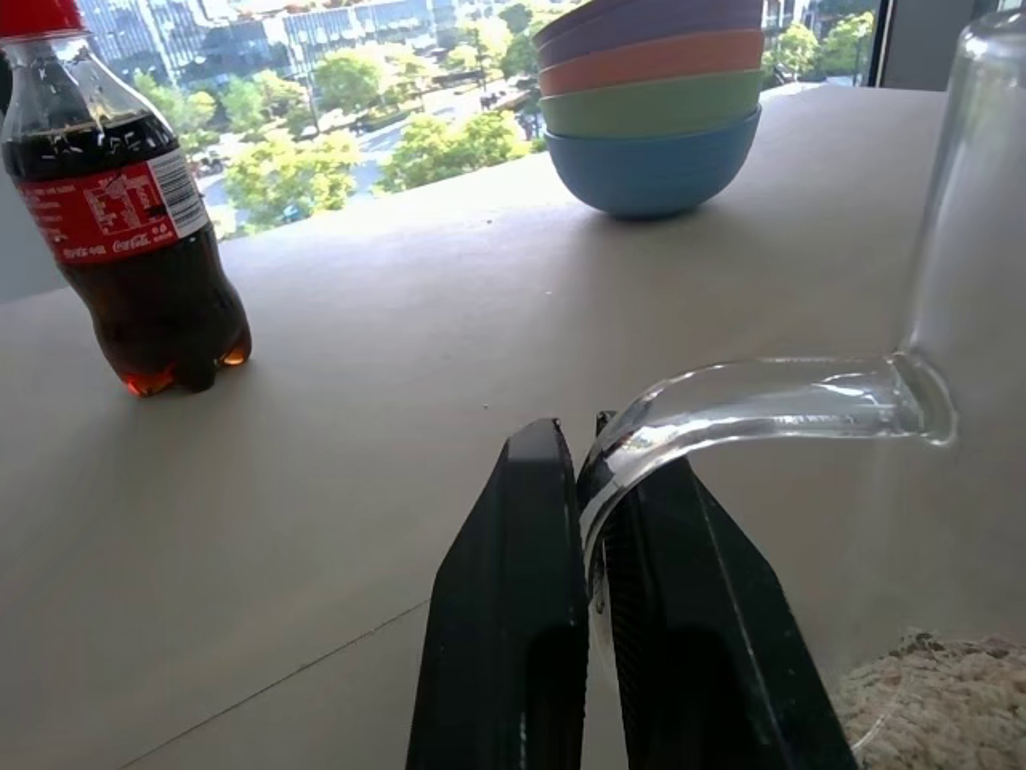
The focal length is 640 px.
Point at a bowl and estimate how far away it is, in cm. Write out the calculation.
Position in the image: (661, 177)
Opposite edges: (563, 179), (746, 158)
Apparent size = √((746 − 563)² + (179 − 158)²) = 184 px
True size ≈ 11.1 cm
Depth = focal length × true size / apparent size = 640 × 11.1 / 184 = 38.6 cm
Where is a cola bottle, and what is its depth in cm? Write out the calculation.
Position in the image: (93, 161)
Opposite edges: (40, 230), (183, 155)
Apparent size = √((183 − 40)² + (230 − 155)²) = 161 px
True size ≈ 5.9 cm
Depth = focal length × true size / apparent size = 640 × 5.9 / 161 = 23.5 cm
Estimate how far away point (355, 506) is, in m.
0.196
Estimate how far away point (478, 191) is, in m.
0.505
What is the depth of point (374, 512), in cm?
19.2
